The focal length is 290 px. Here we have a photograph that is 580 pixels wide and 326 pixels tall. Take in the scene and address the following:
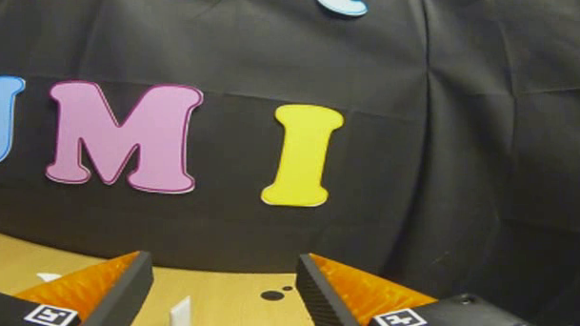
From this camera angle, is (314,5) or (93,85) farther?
(314,5)

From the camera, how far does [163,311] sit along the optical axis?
0.501 meters

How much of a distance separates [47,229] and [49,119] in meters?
0.351

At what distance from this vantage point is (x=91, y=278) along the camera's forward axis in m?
0.091

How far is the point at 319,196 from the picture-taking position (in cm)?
73.1

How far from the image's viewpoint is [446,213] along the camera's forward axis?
0.754 meters

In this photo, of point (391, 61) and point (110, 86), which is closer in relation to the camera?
point (110, 86)

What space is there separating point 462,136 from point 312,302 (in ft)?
2.731

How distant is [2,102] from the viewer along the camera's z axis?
0.428 m

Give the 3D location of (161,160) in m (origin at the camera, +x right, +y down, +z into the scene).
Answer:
(-0.287, -0.006, 0.605)

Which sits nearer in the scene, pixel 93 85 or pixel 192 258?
pixel 93 85

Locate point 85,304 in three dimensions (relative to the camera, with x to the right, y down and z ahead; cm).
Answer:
(-6.9, 6.0, 7.1)

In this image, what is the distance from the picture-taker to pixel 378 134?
746 mm

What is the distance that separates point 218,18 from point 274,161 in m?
0.414

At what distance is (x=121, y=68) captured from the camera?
54.0 centimetres

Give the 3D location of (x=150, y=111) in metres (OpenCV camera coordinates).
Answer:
(-0.303, -0.132, 0.576)

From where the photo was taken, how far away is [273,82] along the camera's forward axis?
0.648m

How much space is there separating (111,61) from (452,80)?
0.942 m

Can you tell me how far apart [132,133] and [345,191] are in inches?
21.56

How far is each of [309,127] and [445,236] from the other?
1.888 feet

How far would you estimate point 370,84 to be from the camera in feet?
2.356
